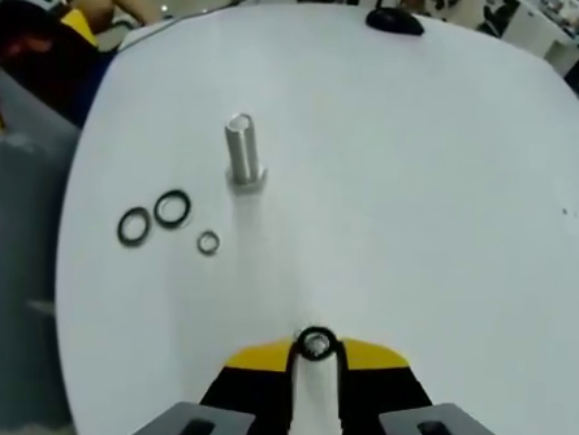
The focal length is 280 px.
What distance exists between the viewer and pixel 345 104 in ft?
0.898

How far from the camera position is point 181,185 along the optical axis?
0.735 feet

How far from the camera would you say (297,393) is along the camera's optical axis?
6.26 inches

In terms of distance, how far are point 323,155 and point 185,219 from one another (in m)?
0.131

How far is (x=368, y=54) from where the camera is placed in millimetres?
327

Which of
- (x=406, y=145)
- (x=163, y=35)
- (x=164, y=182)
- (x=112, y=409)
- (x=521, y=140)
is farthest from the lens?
(x=163, y=35)

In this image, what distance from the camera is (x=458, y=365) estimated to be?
0.542 feet

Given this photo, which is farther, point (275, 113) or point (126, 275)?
point (275, 113)

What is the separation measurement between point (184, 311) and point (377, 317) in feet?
0.459

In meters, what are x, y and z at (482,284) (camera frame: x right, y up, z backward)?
(0.168, -0.059, -0.194)

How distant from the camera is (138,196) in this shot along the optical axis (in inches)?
8.61

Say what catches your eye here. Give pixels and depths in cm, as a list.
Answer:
- large upright bolt (241, 154): 18.7 cm
- small washer (316, 344): 13.1 cm

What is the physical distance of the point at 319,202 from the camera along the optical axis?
8.71 inches

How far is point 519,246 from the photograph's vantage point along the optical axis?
0.691ft

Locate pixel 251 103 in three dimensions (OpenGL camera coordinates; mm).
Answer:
(-40, 118, -269)

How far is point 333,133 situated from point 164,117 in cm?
17.7

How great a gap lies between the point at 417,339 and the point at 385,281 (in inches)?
2.03

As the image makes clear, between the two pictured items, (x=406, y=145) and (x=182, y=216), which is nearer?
(x=182, y=216)
